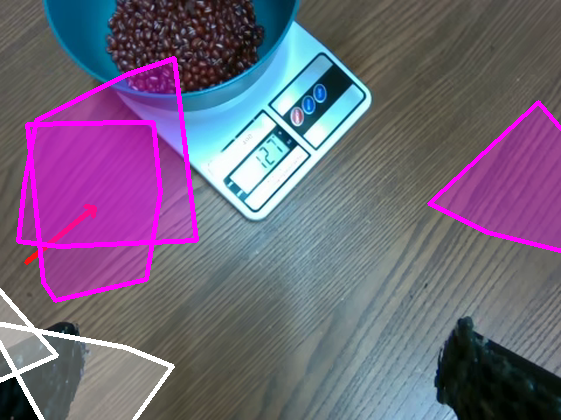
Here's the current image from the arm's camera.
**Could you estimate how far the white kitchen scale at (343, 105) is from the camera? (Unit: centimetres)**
32.5 centimetres.

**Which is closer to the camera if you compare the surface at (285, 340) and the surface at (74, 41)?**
The surface at (74, 41).

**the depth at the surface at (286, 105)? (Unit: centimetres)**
31.8 centimetres.

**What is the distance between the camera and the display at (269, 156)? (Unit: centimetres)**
31.3 centimetres.

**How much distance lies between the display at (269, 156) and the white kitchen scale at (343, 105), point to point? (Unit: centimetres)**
7.8 centimetres.

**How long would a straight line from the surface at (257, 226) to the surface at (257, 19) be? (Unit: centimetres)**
17.1 centimetres.

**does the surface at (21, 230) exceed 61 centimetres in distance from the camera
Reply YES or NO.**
NO.

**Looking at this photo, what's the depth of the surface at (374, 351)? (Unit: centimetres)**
31.1 centimetres.

